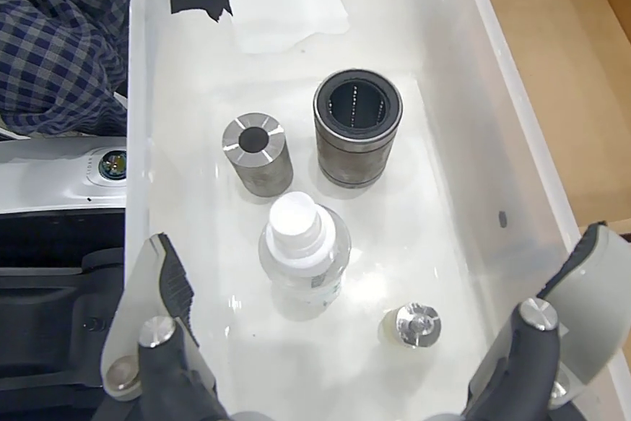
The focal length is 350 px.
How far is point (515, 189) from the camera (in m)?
0.181
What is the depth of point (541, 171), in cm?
16.1
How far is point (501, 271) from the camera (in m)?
0.207
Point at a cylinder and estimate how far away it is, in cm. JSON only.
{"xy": [357, 105], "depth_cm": 21.9}
